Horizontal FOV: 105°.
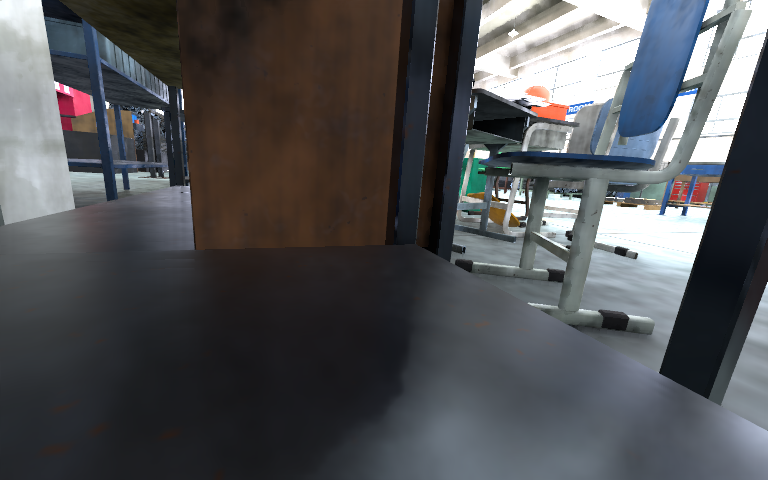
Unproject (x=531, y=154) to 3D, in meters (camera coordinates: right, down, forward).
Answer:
(0.351, -0.203, 0.699)

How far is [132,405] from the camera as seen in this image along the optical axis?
0.130 metres

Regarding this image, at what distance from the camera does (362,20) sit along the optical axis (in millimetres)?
507

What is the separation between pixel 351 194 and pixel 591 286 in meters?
1.022

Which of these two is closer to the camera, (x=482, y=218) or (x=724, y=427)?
(x=724, y=427)

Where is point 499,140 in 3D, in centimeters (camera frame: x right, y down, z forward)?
(64.6, -55.6, 164.3)

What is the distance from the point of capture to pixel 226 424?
0.123 m

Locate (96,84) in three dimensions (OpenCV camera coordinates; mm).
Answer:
(-1539, -833, 1574)

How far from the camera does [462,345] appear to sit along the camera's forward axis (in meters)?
0.194

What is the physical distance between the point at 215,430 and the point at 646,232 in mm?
3527

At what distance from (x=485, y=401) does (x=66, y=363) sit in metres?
0.216

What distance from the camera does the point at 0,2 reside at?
0.859 m

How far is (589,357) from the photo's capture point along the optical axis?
0.627 ft

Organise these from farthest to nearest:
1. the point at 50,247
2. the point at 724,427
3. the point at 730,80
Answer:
the point at 730,80, the point at 50,247, the point at 724,427

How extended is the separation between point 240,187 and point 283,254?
207 millimetres

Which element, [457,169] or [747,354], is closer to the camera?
[457,169]

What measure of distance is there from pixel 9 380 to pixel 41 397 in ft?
0.086

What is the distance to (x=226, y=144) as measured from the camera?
47.7cm

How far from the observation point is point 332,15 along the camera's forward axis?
489mm

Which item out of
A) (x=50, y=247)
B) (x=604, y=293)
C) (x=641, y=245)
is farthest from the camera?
(x=641, y=245)

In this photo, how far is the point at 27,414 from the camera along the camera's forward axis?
0.122 m

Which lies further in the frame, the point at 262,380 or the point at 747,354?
the point at 747,354

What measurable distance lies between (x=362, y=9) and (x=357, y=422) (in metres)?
0.605
